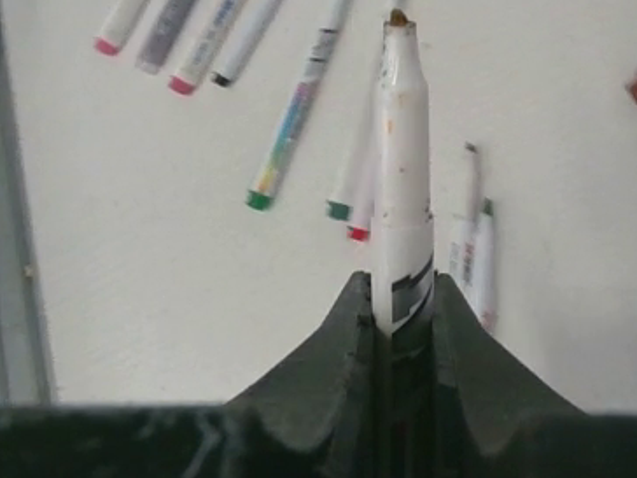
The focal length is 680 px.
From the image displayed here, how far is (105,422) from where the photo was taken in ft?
0.12

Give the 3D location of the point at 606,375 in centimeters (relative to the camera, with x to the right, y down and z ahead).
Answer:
(10.6, 5.1, 24.2)

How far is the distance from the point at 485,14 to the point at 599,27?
50 millimetres

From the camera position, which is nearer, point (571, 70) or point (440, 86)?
point (571, 70)

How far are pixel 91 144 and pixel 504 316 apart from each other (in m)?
0.25

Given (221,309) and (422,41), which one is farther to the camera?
(221,309)

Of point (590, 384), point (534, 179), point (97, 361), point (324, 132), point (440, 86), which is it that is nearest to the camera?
point (590, 384)

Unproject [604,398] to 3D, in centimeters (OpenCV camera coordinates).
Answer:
(10.5, 5.9, 24.1)

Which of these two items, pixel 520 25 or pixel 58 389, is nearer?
pixel 520 25

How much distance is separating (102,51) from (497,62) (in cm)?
23.2

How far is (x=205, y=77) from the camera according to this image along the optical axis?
0.36 m

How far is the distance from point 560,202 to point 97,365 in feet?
0.82

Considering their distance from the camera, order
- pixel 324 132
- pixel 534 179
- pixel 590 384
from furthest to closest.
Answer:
pixel 324 132
pixel 534 179
pixel 590 384

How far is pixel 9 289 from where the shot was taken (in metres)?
0.42

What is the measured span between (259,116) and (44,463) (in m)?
0.31

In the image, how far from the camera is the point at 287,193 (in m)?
0.33

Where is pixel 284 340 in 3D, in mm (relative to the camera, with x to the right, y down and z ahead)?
(-14, 45, 315)

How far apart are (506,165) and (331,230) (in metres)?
0.09

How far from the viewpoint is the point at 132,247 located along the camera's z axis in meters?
0.37

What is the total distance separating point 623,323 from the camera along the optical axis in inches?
9.48

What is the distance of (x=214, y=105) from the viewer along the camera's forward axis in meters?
0.36

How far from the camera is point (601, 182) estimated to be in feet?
0.82

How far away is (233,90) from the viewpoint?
352 mm
